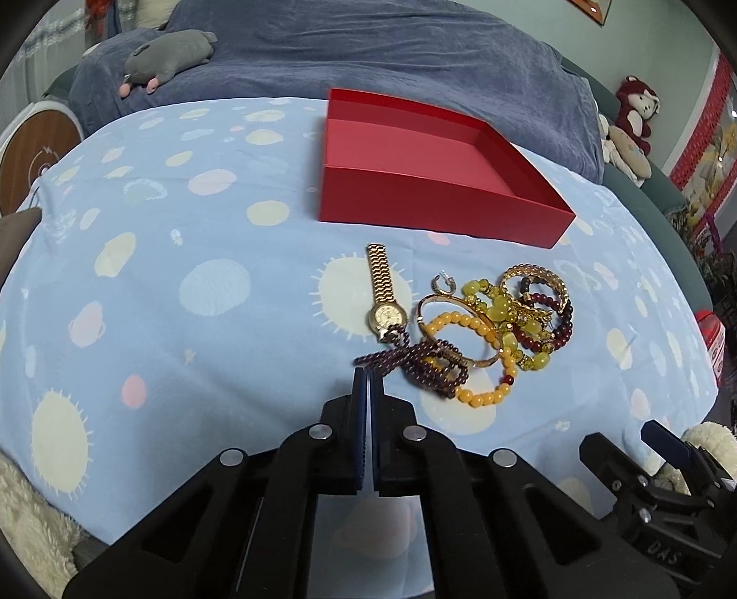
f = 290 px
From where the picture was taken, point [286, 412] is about 0.129 m away.
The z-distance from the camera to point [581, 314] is 0.213 m.
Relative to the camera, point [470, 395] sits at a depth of 0.147 m.
